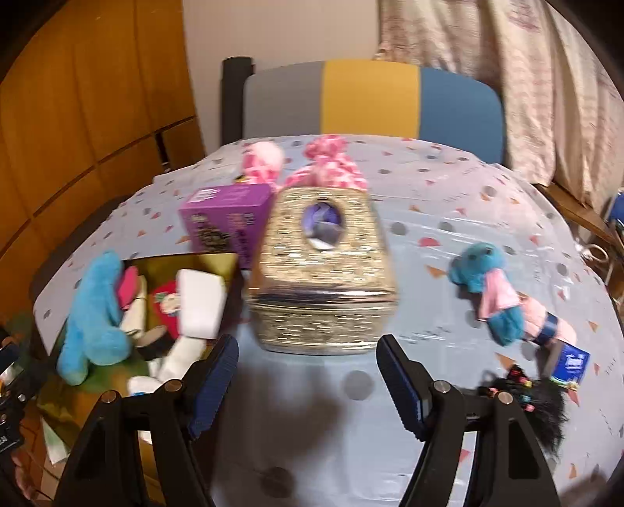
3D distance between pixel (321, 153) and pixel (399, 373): 0.319 meters
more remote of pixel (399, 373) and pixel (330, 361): Pixel (330, 361)
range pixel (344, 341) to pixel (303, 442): 0.098 meters
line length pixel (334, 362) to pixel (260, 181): 0.273 meters
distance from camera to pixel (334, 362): 0.225 meters
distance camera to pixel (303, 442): 0.169 meters
